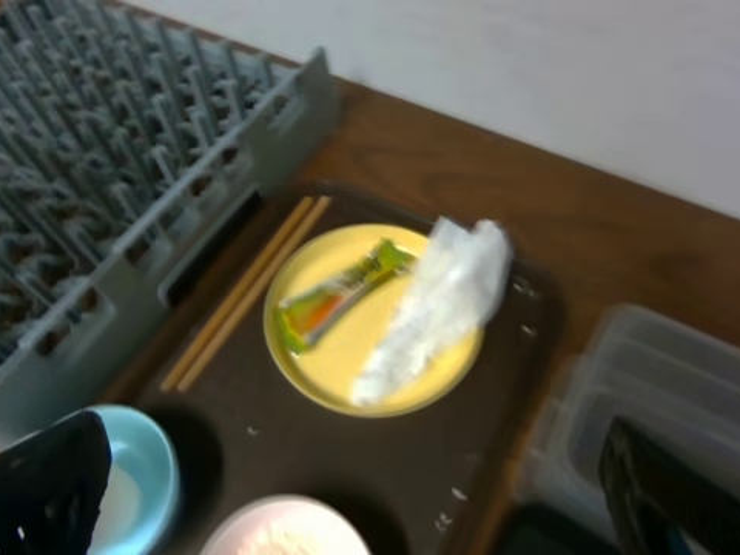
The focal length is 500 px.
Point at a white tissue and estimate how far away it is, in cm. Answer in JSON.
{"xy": [450, 301], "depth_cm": 42.8}
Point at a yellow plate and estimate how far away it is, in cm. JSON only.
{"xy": [319, 370], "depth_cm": 42.9}
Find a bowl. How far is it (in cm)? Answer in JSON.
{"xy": [293, 517], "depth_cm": 34.0}
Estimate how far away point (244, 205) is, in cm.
50.6
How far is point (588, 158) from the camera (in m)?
0.53
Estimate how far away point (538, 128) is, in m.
0.54
